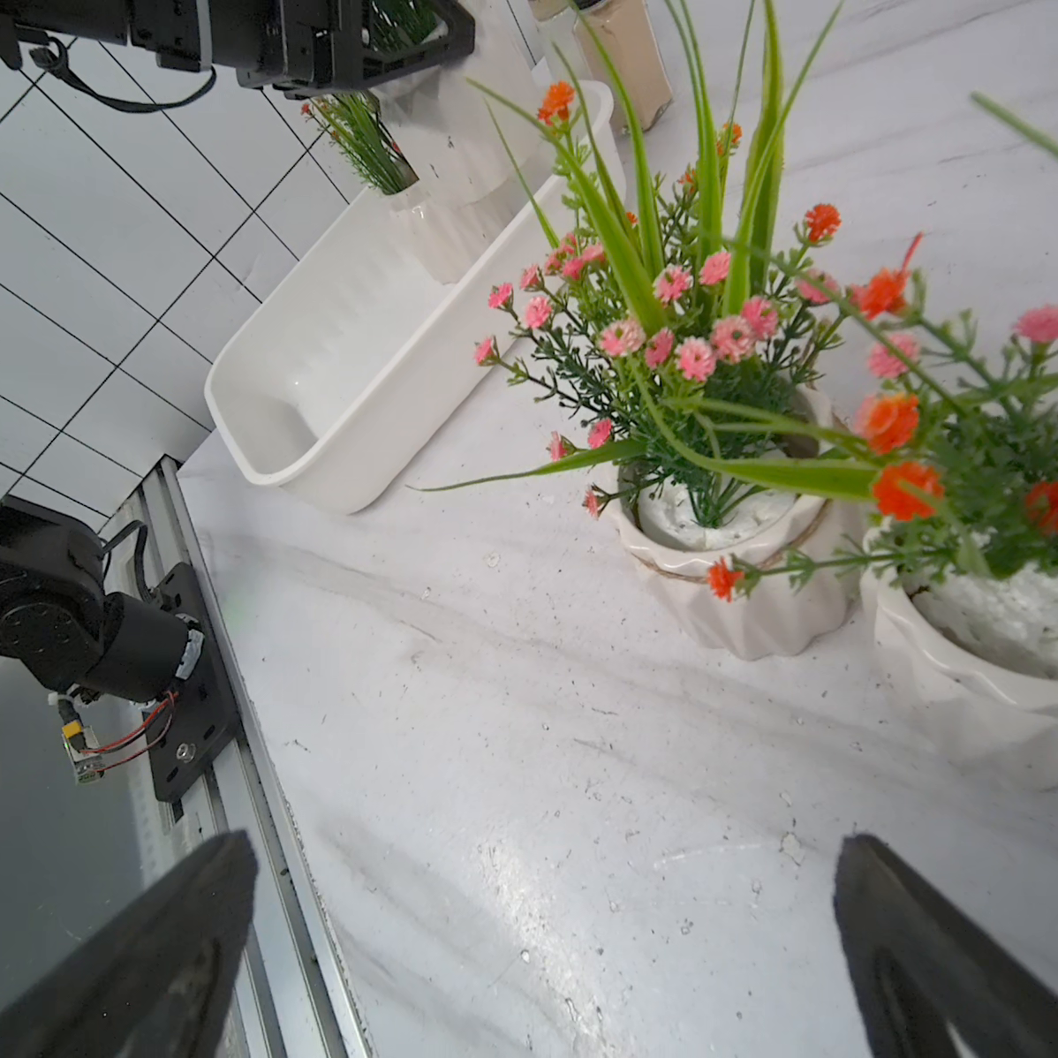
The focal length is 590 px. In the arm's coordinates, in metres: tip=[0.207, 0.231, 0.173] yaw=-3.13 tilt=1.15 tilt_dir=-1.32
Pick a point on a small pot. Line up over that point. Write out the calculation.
Small pot: pixel (1033, 732)
Where the gripper would land: (745, 935)
Error right in the image ~ 0.090 m
Error up in the image ~ 0.035 m
Image right, in the arm's axes = (cos(yaw), sin(yaw)) = (cos(-3.13), sin(-3.13)) = (-1.000, -0.012)
Image up, in the arm's axes = (-sin(yaw), cos(yaw)) = (0.012, -1.000)
Move = error right * image right + error up * image up = 0.090 * (-1.000, -0.012) + 0.035 * (0.012, -1.000) = (-0.090, -0.036) m
New position = tip + move = (0.207, 0.231) + (-0.090, -0.036) = (0.117, 0.195) m
Length of the move = sqrt((-0.090)**2 + (-0.036)**2) = 0.097 m
Lined up to begin with (within 0.02 m)? 0.097 >= 0.02, so no
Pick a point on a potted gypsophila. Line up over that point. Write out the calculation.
Potted gypsophila: pixel (980, 434)
Where the gripper would land: (745, 935)
Error right in the image ~ 0.083 m
Error up in the image ~ 0.063 m
Image right, in the arm's axes = (cos(yaw), sin(yaw)) = (cos(-3.13), sin(-3.13)) = (-1.000, -0.012)
Image up, in the arm's axes = (-sin(yaw), cos(yaw)) = (0.012, -1.000)
Move = error right * image right + error up * image up = 0.083 * (-1.000, -0.012) + 0.063 * (0.012, -1.000) = (-0.082, -0.064) m
New position = tip + move = (0.207, 0.231) + (-0.082, -0.064) = (0.125, 0.167) m
Length of the move = sqrt((-0.082)**2 + (-0.064)**2) = 0.104 m
Lined up to begin with (within 0.02 m)? 0.104 >= 0.02, so no
